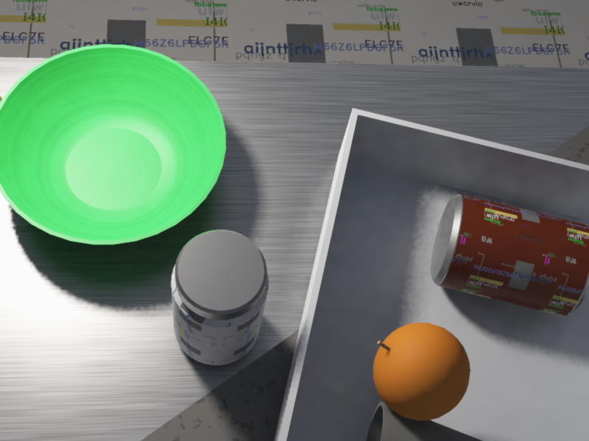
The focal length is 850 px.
More than 40 inches between the camera and the bowl at pixel [109, 144]?
no
Can you measure the spot at pixel [185, 334] to the jar at pixel [219, 296], in inches?
approximately 2.6 inches
how far away is the can at pixel [512, 255] from the camera in this shot
Measure in inches.
approximately 24.9 inches
Of the spot at pixel [202, 21] and the spot at pixel [174, 434], which sits deeper in the scene?
the spot at pixel [202, 21]
Range to the spot at pixel [498, 302], in inches?
approximately 27.2 inches
what depth is the spot at pixel [169, 253] at
Measure in inches.
approximately 26.9 inches
